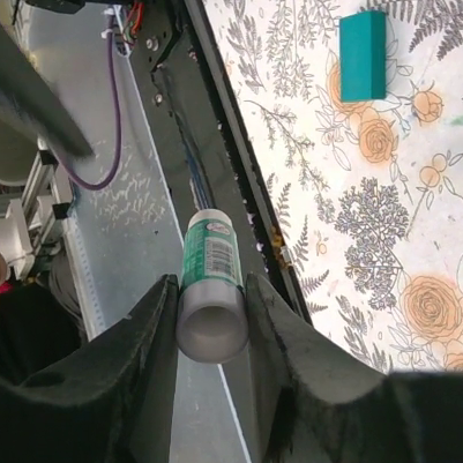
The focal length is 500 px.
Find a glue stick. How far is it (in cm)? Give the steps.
Pixel: (213, 323)
Edges: (181, 286), (240, 286)
Apparent size = 240 - 181 = 59 px
Physical size ≈ 1.6 cm
Depth = focal length × physical size / apparent size = 500 × 1.6 / 59 = 13.6 cm
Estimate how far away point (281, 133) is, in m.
0.380
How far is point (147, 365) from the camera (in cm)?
8.4
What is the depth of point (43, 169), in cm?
91.0
